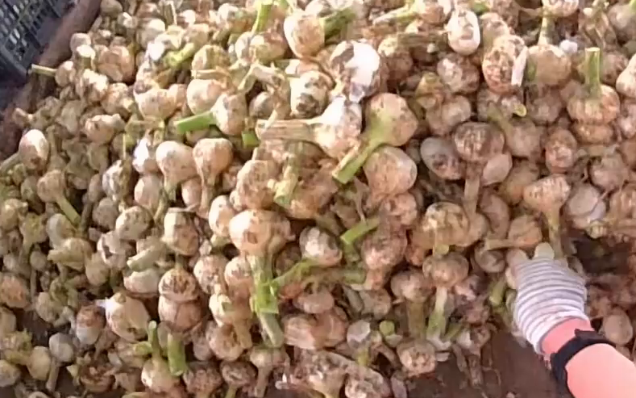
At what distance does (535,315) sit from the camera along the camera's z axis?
484mm

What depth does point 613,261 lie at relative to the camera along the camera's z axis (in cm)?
59.1

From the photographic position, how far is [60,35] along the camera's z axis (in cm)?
100.9

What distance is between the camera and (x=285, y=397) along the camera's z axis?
0.671 m

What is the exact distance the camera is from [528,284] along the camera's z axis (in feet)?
1.658

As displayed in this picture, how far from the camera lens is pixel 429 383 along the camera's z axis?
25.08 inches

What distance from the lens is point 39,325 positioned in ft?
2.637

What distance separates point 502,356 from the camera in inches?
25.12
